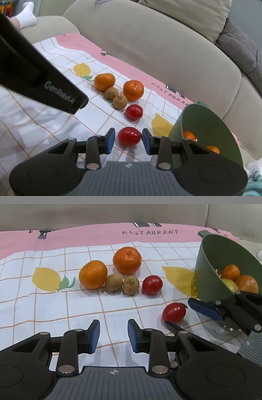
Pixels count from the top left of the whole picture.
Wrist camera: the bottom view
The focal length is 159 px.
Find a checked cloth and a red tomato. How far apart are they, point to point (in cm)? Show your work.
Checked cloth: pixel (6, 297), depth ≈ 22.3 cm
Red tomato: pixel (152, 285), depth ≈ 23.6 cm
Difference across the image ≈ 24.0 cm
Depth difference = 23.6 - 22.3 = 1.3 cm
Straight-line distance = √(difference across the image² + depth difference²) = √(24.0² + 1.3²) = 24.0 cm
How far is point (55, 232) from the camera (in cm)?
35.1
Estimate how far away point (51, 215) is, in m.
0.383
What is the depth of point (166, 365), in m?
0.063
